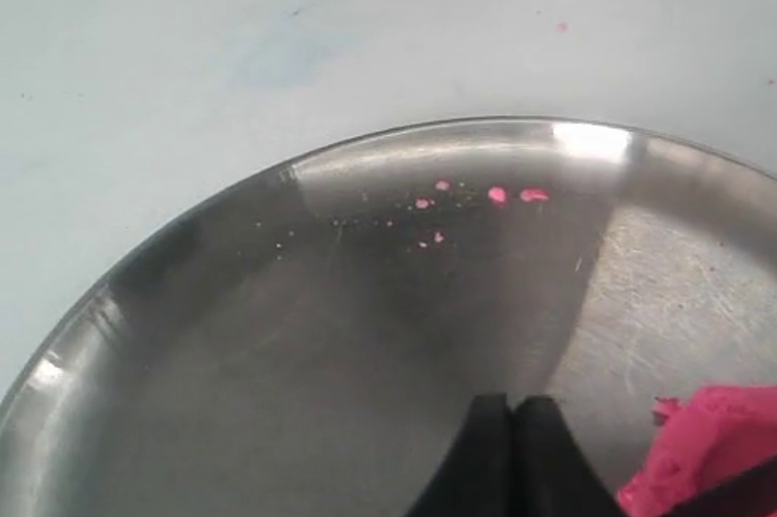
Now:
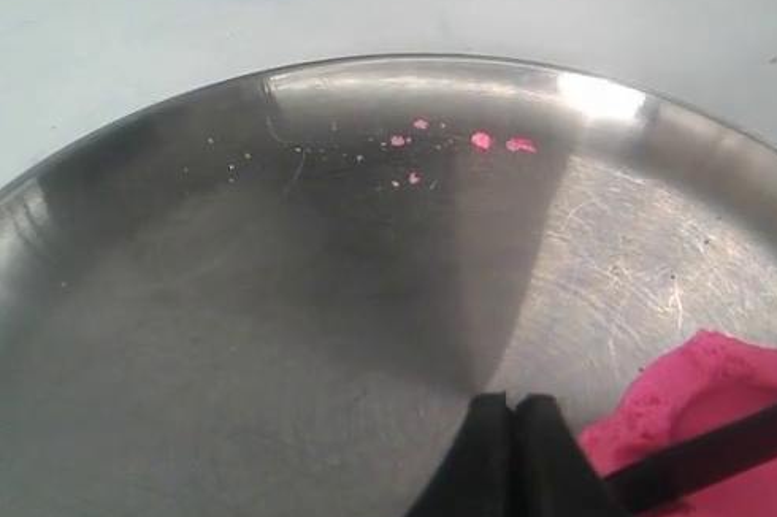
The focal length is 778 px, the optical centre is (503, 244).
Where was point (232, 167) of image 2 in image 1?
[279, 245]
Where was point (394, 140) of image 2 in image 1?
[418, 203]
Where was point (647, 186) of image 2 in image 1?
[651, 221]
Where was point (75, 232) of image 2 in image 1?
[151, 323]
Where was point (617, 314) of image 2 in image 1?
[630, 347]
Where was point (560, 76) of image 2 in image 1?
[564, 128]
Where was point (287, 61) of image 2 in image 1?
[319, 139]
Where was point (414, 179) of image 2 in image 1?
[439, 239]
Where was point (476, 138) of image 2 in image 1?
[492, 193]
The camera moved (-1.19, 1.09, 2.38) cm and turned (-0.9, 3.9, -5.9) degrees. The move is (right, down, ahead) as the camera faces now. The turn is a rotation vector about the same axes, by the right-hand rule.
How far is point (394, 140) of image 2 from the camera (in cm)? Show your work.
Match in image 1: (418, 203)
Lens distortion: small
With the camera's turn undone = (418, 203) rotated by (0.9, -3.9, 5.9) degrees = (369, 179)
Shift in y = 179 − 140 = 39 px
Pixels from centre = 179 − 244 = -65 px
Depth = (focal length × move down − pixels from centre × move ahead) / shift = (778 × 1.09 − (-65) × 2.38) / 39 = (848.02 − (-154.7)) / 39 = 1002.72 / 39 = 25.7 cm
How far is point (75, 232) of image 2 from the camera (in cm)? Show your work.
Match in image 1: (151, 323)
Lens distortion: small
With the camera's turn undone = (151, 323) rotated by (0.9, -3.9, 5.9) degrees = (80, 273)
Shift in y = 273 − 232 = 41 px
Pixels from centre = 273 − 244 = 29 px
Depth = (focal length × move down − pixels from centre × move ahead) / shift = (778 × 1.09 − 29 × 2.38) / 41 = (848.02 − 69.02) / 41 = 779 / 41 = 19.0 cm
